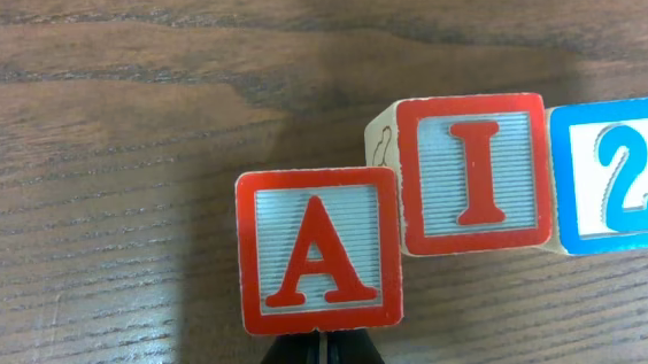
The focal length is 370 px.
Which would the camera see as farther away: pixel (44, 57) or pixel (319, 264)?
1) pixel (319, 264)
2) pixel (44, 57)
2)
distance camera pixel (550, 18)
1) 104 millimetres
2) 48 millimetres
1)
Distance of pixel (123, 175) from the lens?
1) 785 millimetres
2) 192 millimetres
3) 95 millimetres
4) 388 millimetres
3)
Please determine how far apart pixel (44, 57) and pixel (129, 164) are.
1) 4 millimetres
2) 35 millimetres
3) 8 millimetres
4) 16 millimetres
2)
